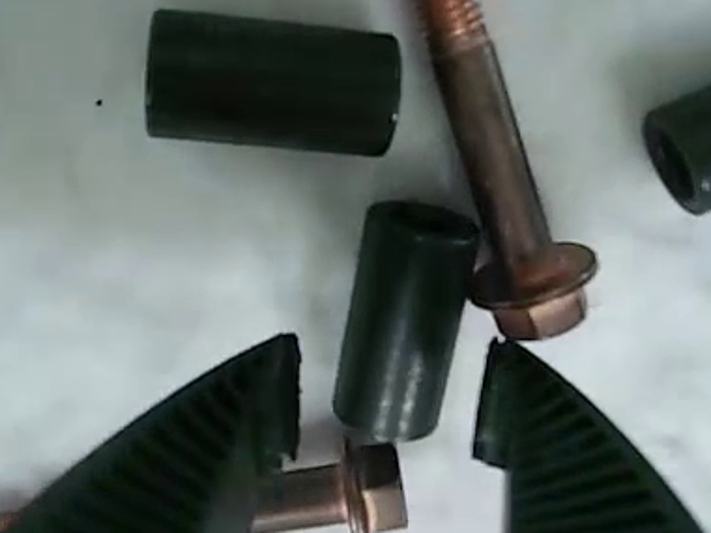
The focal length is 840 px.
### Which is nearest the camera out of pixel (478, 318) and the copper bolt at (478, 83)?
the copper bolt at (478, 83)

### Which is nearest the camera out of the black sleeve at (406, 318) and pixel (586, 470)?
pixel (586, 470)

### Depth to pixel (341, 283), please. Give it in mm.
about 143 mm

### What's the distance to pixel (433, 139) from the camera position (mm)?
about 136 mm

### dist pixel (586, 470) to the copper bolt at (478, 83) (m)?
about 0.056 m

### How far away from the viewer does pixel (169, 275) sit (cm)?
about 13.8 cm

